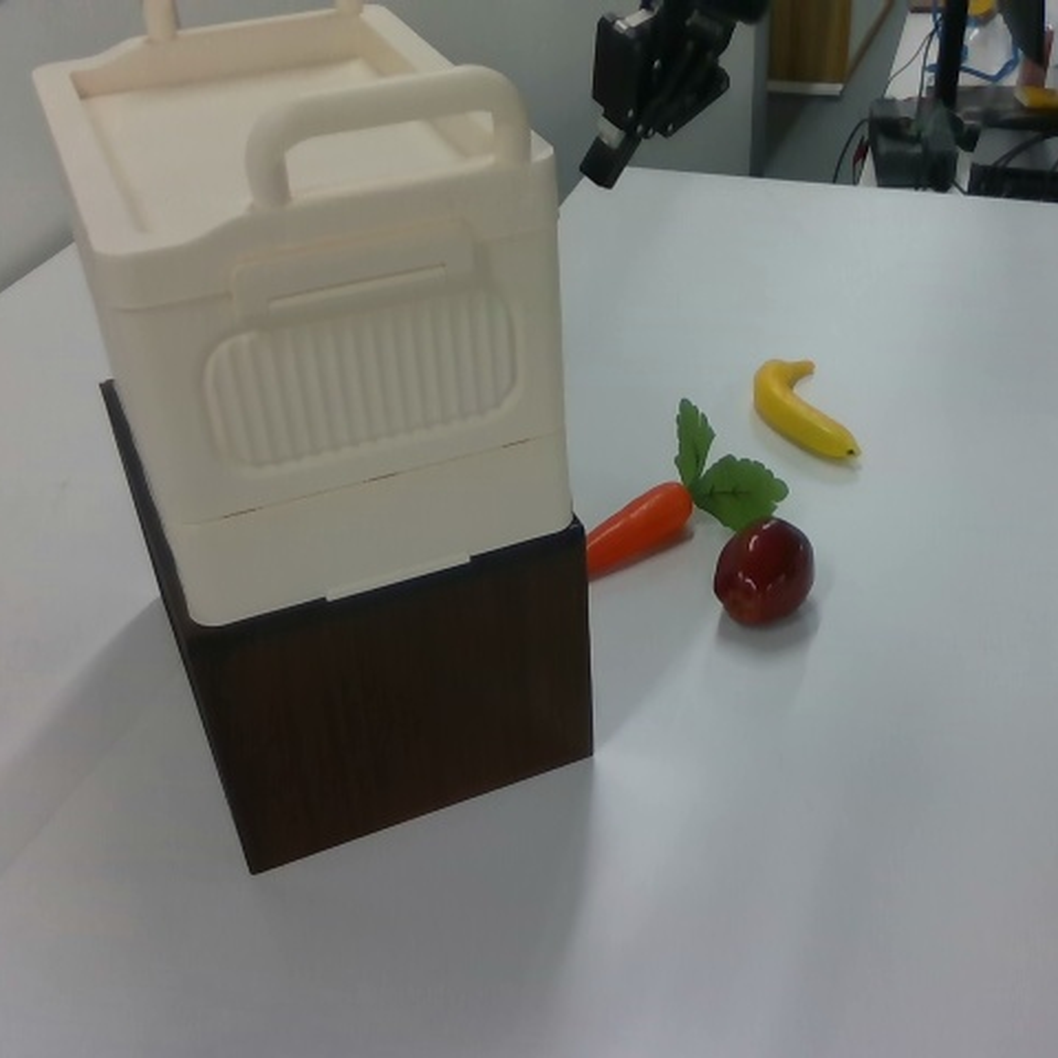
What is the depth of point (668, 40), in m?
0.798
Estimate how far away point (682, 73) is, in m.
0.831
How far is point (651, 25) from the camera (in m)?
0.788
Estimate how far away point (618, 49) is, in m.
0.779
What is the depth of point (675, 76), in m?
0.817
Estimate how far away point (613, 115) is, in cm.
82.1
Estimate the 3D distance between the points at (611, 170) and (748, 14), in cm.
12.6
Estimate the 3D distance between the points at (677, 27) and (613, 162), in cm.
9.2
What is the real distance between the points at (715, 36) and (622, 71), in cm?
8.0
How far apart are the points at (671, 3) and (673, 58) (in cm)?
3.4
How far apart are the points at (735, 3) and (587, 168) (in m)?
0.139
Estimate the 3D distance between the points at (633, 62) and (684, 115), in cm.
8.4
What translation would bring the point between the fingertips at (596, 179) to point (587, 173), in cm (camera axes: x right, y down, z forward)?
-0.6, -0.3, -0.5
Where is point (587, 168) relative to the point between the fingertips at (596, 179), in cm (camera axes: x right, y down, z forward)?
-0.6, -0.6, -0.5
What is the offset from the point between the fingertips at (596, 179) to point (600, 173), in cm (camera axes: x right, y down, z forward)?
0.3, -0.1, -1.3
